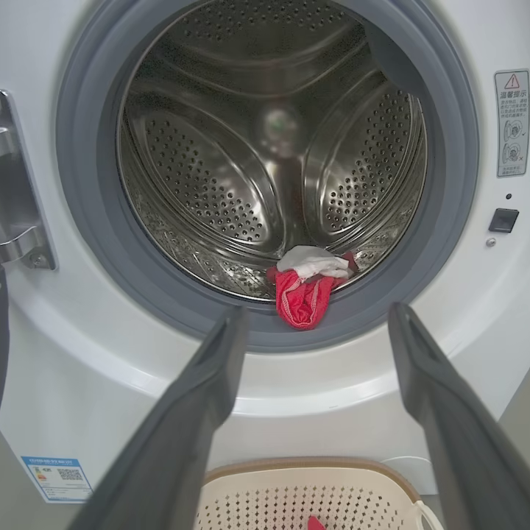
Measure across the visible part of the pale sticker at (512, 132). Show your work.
True size ≈ 8.3 cm
Edges: (511, 71), (514, 175)
Size in pixels = sqrt((514 - 511)^2 + (175 - 71)^2) = 104 px
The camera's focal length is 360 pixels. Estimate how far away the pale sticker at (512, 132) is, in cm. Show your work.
Depth = focal length * true size / size in pixels = 360 * 8.3 / 104 = 28.7 cm
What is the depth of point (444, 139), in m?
0.289
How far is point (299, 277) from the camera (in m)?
0.424
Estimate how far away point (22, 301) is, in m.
0.319
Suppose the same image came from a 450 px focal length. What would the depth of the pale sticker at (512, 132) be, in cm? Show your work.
Depth = focal length * true size / size in pixels = 450 * 8.3 / 104 = 35.9 cm
